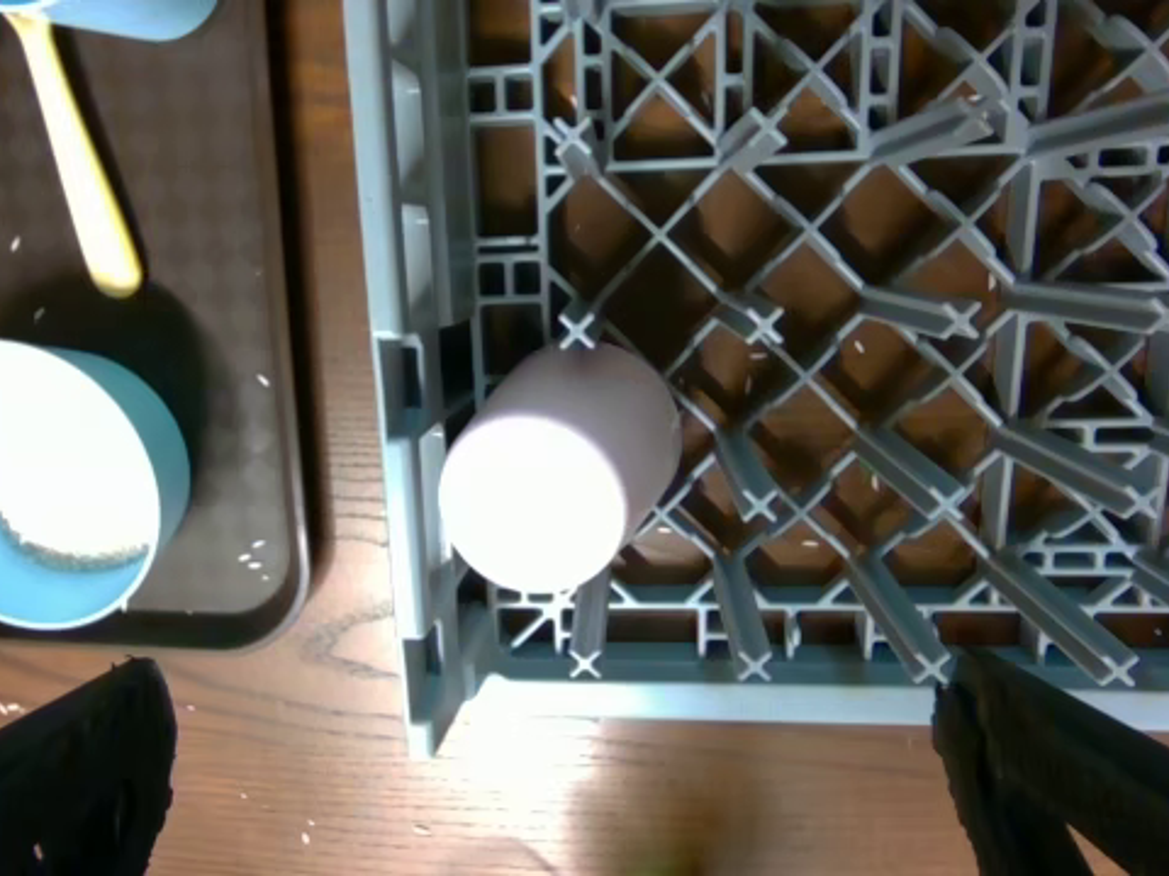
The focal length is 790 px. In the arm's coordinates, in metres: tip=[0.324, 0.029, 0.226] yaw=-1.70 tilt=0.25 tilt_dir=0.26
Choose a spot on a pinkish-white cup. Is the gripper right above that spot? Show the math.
Pinkish-white cup: pixel (549, 475)
Going straight down, the gripper lands at: (587, 464)
Gap right in the image ≈ -0.011 m
Gap up in the image ≈ -0.003 m
Image right, in the arm's axes = (cos(yaw), sin(yaw)) = (cos(-1.70), sin(-1.70)) = (-0.129, -0.992)
Image up, in the arm's axes = (-sin(yaw), cos(yaw)) = (0.992, -0.129)
Move = gap right × image right + gap up × image up = -0.011 × (-0.129, -0.992) + (-0.003) × (0.992, -0.129) = (-0.002, 0.011) m
Target = tip + move = (0.324, 0.029) + (-0.002, 0.011) = (0.322, 0.040) m
Distance to move = √((-0.002)² + 0.011²) = 0.011 m
Lined up (within 0.02 m)? 0.011 < 0.02, so yes
